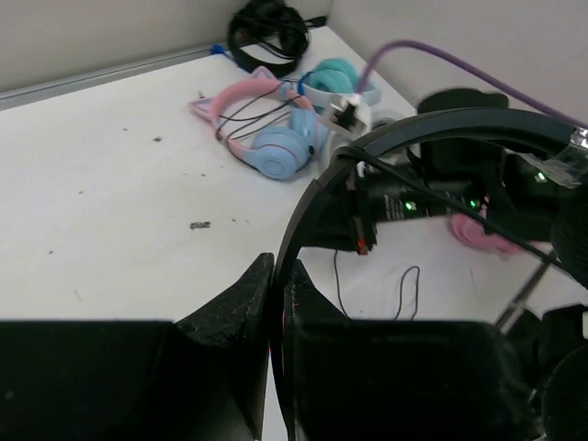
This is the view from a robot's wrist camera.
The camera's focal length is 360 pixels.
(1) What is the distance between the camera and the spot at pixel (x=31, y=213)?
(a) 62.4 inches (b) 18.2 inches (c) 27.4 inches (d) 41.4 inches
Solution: (b)
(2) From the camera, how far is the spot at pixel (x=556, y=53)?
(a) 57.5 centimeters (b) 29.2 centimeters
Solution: (a)
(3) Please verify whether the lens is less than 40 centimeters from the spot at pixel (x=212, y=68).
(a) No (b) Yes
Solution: (a)
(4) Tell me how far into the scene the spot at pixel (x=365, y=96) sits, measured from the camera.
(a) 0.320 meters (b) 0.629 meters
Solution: (b)
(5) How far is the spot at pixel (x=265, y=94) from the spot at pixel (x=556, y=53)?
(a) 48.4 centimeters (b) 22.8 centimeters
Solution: (a)
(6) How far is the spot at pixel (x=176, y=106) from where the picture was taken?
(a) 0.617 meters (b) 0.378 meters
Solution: (a)
